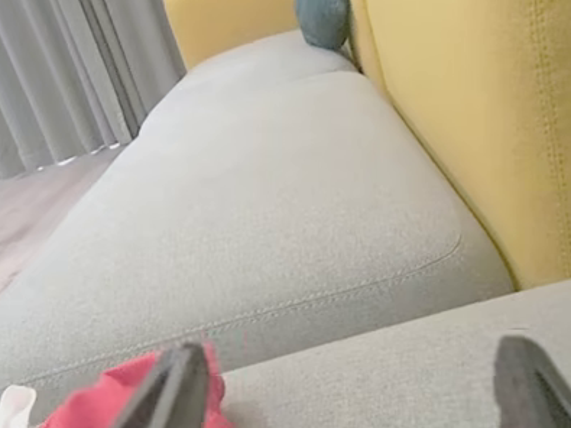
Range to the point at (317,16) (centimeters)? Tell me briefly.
186 cm or so.
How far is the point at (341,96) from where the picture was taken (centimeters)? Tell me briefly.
131 cm.
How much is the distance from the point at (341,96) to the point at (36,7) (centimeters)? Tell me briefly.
About 283 cm.
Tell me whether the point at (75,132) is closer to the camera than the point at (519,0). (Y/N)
N
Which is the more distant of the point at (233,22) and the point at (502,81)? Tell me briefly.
That would be the point at (233,22).
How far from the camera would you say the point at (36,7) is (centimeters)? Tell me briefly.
370 cm from the camera.
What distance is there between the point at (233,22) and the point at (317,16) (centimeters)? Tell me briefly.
Around 105 cm, point to point.
